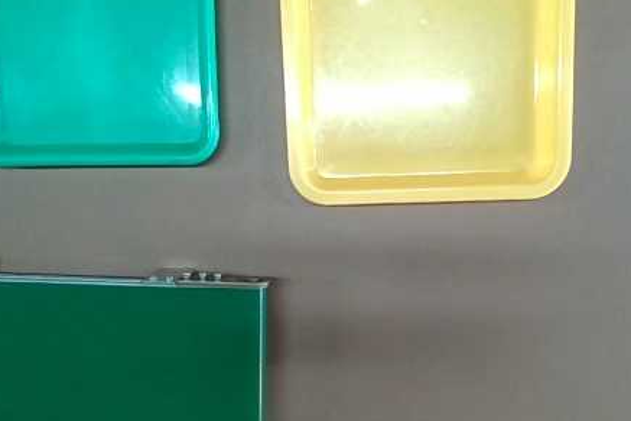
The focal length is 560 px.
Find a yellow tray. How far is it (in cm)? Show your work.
Pixel: (428, 3)
Edge pixels: (283, 49), (572, 49)
Apparent size = 572 − 283 = 289 px
Real size ≈ 26.5 cm
Distance = focal length × real size / apparent size = 560 × 26.5 / 289 = 51.3 cm
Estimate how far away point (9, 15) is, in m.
0.541
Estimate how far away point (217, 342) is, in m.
0.515
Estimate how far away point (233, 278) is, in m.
0.573
